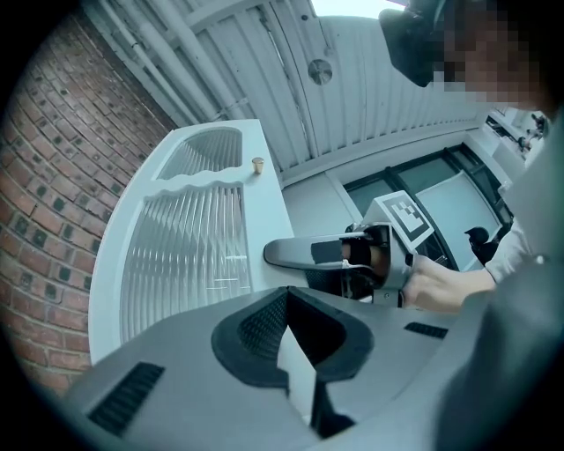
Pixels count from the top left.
**Question:** Pixel (371, 278) is how far from the camera, in centimeters?
**Answer:** 11.7

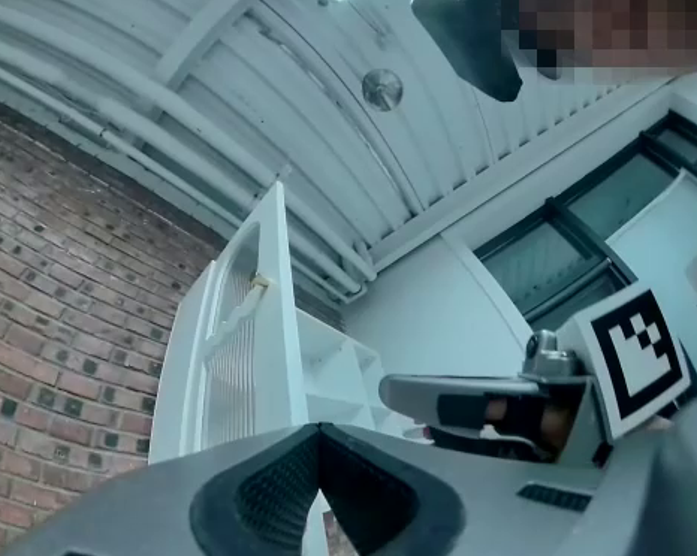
**Question:** Pixel (208, 238) is how far from the camera, in centimeters?
**Answer:** 104.4

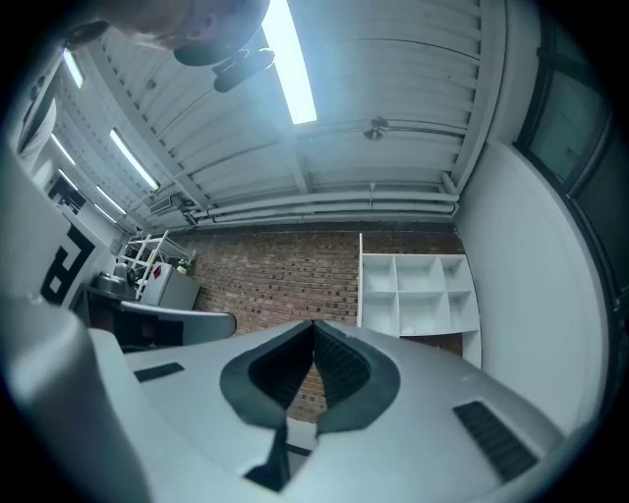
**Question:** Pixel (322, 292) is how far from the camera, in centimeters?
**Answer:** 143.1

